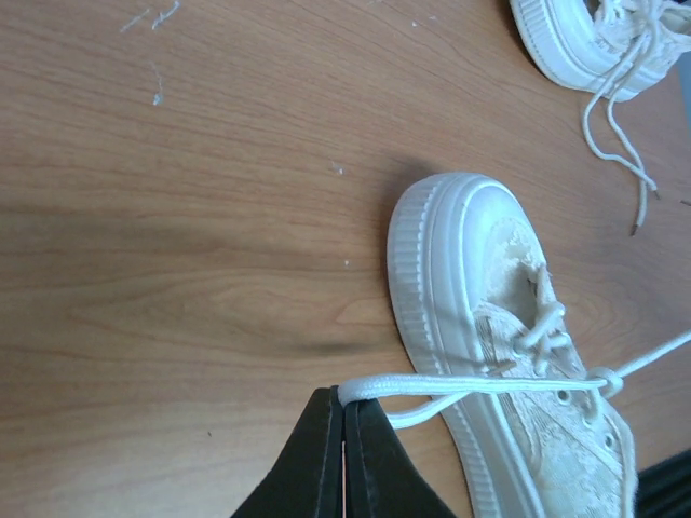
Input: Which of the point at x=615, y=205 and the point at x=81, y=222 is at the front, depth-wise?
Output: The point at x=81, y=222.
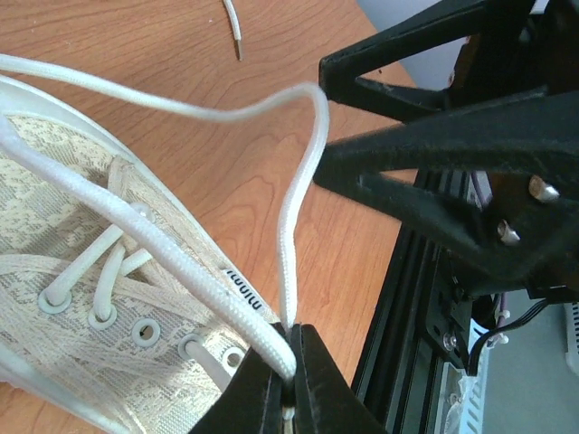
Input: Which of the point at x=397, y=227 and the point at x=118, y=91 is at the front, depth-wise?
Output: The point at x=118, y=91.
